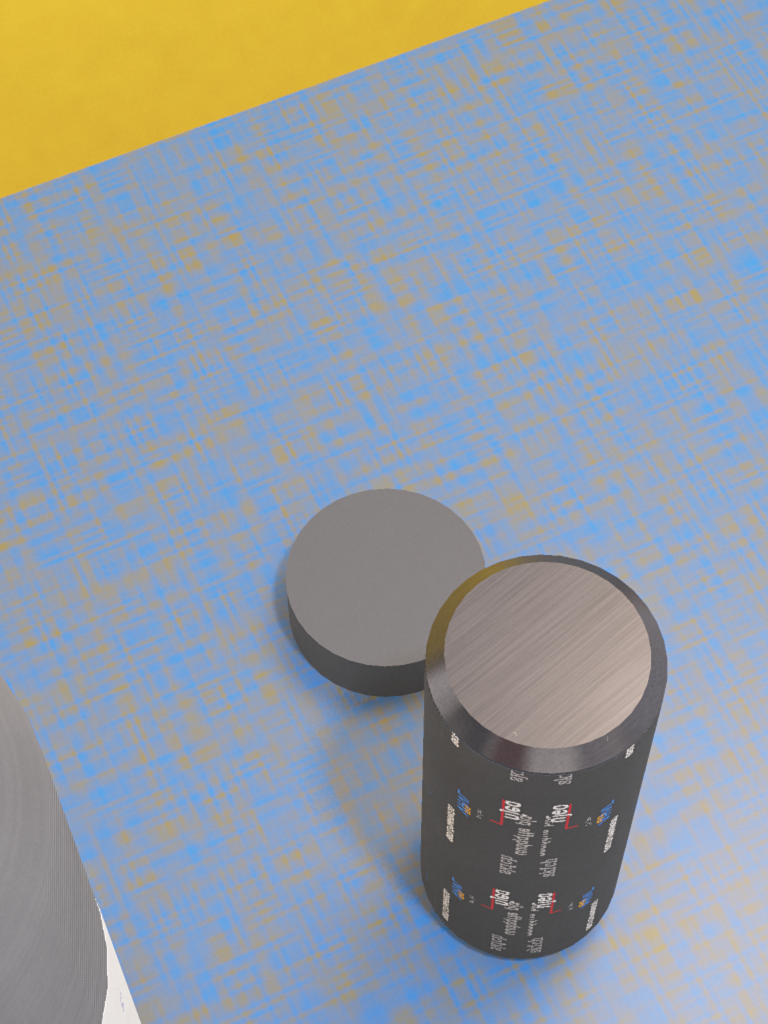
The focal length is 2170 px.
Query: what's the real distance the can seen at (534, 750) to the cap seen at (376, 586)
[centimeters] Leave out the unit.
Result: 15.4
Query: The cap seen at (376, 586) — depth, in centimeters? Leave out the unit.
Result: 60.8
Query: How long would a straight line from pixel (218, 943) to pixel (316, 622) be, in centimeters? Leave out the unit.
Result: 9.1
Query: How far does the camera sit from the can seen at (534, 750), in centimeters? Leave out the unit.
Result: 46.1
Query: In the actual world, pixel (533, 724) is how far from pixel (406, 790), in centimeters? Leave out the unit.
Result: 14.2
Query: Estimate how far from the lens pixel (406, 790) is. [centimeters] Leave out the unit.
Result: 59.9
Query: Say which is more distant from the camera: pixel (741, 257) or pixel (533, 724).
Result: pixel (741, 257)
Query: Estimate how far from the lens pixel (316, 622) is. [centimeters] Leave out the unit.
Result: 60.2
